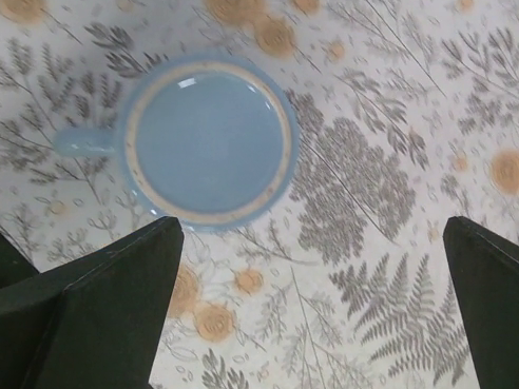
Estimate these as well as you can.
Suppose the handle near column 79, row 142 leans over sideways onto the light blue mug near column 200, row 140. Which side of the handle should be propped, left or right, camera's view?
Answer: Right
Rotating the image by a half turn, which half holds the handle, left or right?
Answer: Right
